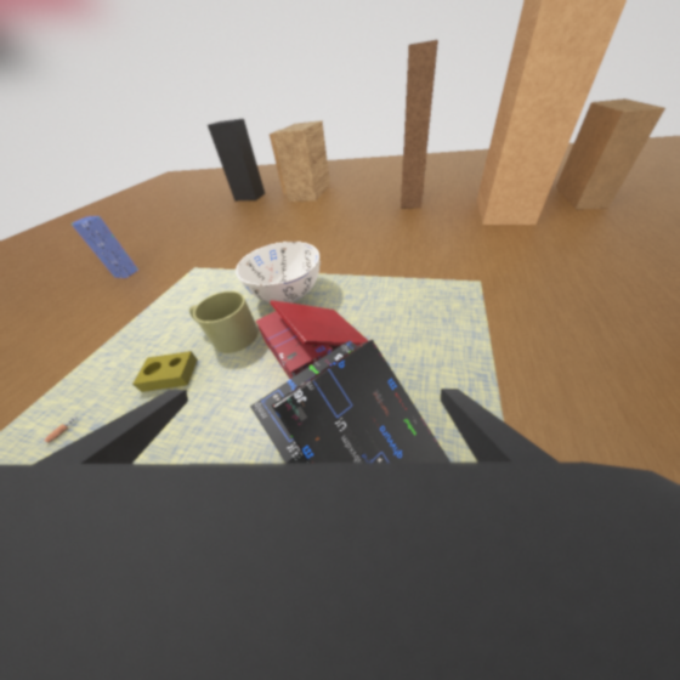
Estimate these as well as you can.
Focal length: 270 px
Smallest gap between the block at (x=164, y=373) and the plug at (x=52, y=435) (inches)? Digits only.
3
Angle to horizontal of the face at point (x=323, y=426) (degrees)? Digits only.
41
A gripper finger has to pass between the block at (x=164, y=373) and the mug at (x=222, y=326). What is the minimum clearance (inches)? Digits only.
1
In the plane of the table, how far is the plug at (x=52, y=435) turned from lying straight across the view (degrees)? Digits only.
64
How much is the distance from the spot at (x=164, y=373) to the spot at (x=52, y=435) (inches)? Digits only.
6
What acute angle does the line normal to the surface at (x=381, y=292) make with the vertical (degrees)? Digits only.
0
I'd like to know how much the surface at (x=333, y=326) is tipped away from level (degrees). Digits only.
35
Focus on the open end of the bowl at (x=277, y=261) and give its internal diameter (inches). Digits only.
6
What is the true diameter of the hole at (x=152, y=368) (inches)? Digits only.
1
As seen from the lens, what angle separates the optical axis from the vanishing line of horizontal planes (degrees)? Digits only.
45
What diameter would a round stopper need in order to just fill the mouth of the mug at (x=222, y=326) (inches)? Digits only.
3
